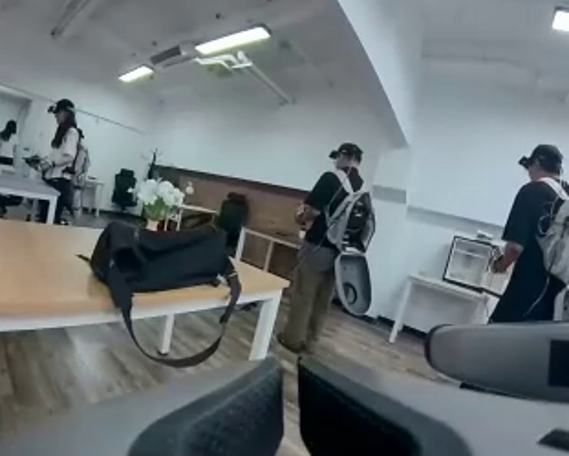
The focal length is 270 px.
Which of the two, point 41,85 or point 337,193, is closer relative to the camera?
point 337,193

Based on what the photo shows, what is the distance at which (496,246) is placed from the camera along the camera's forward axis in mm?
2327

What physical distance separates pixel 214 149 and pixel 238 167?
69.9cm

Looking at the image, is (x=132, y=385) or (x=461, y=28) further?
(x=461, y=28)

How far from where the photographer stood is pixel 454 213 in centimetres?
272.2

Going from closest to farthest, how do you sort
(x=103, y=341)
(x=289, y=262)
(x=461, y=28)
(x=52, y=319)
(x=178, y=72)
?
(x=52, y=319) → (x=103, y=341) → (x=461, y=28) → (x=289, y=262) → (x=178, y=72)

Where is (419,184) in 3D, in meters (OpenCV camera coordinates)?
(1.532, -0.498, 2.923)

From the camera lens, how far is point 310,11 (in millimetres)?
2674

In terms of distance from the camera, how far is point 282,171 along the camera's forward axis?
4019mm

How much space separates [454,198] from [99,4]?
555.0 centimetres

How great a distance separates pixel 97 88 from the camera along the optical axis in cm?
474.4

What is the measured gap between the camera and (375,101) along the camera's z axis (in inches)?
84.45

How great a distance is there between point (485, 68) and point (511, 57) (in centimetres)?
32.9

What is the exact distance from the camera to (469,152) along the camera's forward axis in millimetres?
2657

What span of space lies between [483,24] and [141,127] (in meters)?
6.36

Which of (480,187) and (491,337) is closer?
(491,337)

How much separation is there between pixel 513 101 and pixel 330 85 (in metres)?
2.39

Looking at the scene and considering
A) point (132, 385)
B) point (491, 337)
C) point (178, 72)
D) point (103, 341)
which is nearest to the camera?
point (491, 337)

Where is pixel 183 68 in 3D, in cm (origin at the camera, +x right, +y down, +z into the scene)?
(-177.4, -281.3, 431.4)

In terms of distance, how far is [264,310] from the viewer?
1.12 m

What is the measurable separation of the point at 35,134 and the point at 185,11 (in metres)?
3.84

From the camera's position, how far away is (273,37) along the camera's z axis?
9.841 feet

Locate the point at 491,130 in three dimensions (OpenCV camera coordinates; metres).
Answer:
(2.274, -1.067, 2.531)
